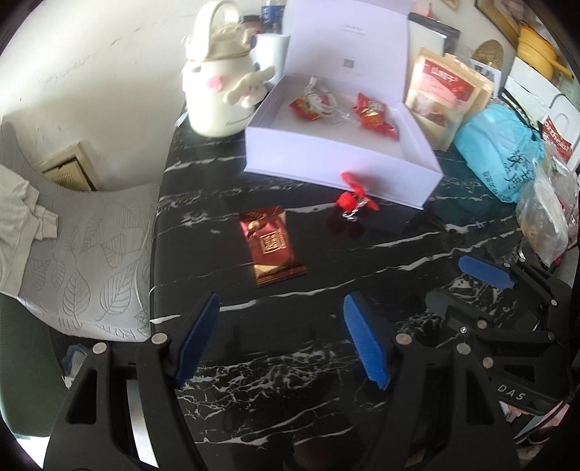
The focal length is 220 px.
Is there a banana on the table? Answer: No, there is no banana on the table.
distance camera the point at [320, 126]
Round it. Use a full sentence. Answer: The camera is separated from the point at [320, 126] by 12 inches.
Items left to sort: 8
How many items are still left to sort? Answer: 8 items
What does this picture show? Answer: A robot gripper with blue fingertips is over a black marble-patterned table holding small wrapped items, an open white box, a white jug-like container and assorted bags.
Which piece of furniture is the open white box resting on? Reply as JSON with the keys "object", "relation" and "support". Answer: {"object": "open white box", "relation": "on", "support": "black marble-patterned table"}
